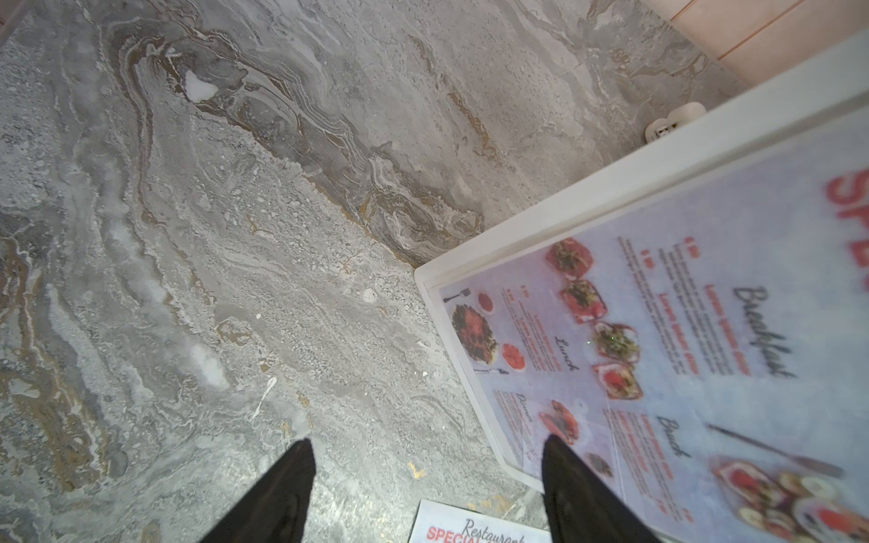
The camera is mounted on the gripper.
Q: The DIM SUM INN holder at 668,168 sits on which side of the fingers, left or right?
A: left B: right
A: B
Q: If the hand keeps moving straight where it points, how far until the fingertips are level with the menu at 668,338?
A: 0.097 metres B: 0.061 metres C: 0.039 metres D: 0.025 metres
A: D
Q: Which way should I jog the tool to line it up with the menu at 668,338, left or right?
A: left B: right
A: B
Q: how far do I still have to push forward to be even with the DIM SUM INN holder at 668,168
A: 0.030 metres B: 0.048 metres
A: A
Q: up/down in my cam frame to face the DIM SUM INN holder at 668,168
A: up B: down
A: A
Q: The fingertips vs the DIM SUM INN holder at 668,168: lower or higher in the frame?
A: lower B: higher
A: A
